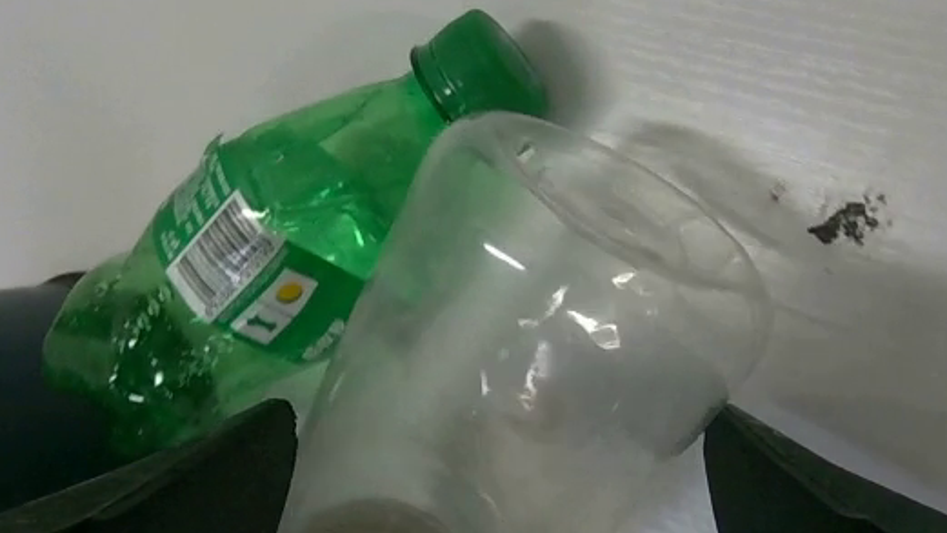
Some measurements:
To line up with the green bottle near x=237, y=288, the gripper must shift left.
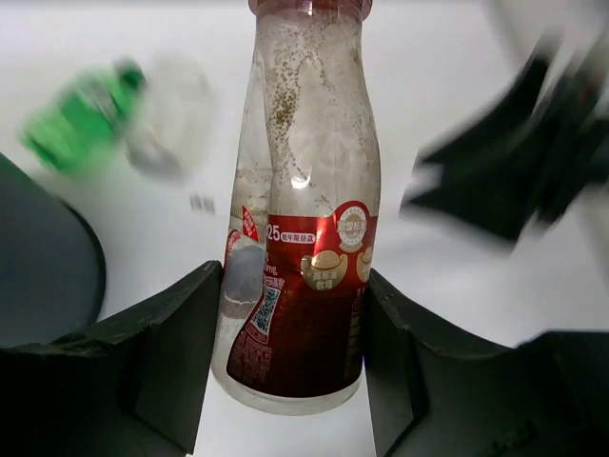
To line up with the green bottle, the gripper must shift left.
